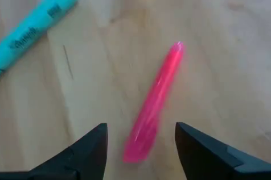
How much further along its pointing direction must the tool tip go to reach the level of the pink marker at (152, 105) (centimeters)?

It's 2.0 cm.

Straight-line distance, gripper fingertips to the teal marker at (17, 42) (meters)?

It's 0.134 m.

